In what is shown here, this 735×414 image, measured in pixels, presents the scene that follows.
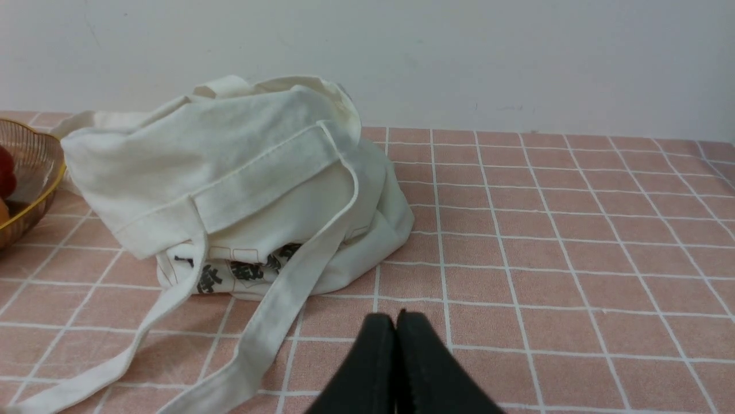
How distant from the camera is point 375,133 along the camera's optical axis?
1.833 feet

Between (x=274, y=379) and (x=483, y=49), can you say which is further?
(x=483, y=49)

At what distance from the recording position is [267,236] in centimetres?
31.3

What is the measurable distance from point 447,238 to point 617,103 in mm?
280

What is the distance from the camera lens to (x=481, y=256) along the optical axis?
395mm

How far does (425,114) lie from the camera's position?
568 millimetres

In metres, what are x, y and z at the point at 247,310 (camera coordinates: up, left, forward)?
(-0.064, 0.078, 0.338)

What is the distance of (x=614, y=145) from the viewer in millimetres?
559

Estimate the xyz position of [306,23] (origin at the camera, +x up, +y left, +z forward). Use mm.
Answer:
(184, 59, 508)

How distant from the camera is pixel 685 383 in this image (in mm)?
309

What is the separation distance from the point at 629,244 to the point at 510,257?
10.3cm

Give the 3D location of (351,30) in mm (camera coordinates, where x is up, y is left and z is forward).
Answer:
(178, 16, 512)

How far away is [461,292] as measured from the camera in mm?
362

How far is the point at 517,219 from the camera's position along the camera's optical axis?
439 mm

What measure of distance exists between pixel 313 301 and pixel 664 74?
433 mm

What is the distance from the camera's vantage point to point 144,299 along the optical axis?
343mm

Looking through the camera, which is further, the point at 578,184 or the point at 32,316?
the point at 578,184

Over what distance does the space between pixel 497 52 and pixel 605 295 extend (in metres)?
0.270

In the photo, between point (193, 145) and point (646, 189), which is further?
point (646, 189)

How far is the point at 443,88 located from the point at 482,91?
0.135ft

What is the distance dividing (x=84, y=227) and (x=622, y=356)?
1.280ft
